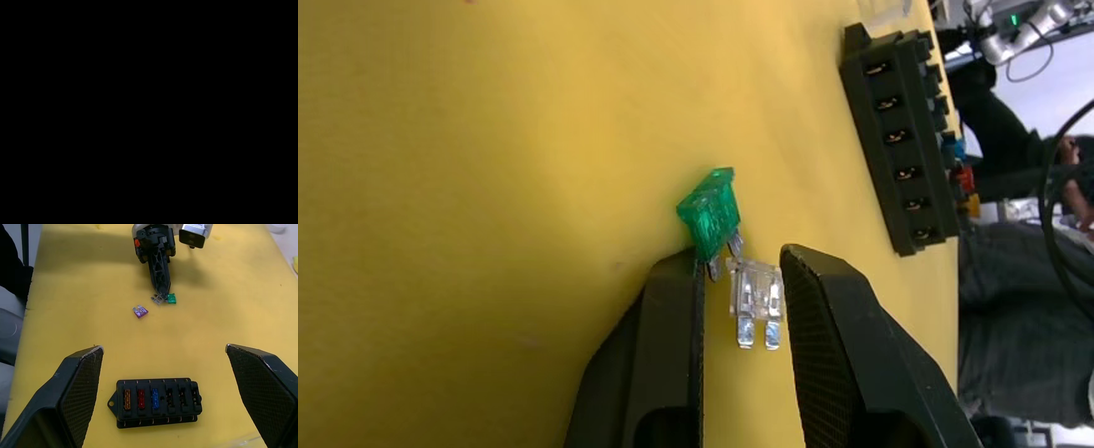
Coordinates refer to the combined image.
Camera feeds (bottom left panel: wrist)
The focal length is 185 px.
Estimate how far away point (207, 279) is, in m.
0.34
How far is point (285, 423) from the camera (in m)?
0.06
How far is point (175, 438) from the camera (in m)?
0.21
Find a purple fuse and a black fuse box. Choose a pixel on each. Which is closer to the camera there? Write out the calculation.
Purple fuse: pixel (140, 311), depth: about 27.5 cm
Black fuse box: pixel (158, 403), depth: about 19.3 cm
Depths: 19.3 < 27.5
Closer to the camera: black fuse box
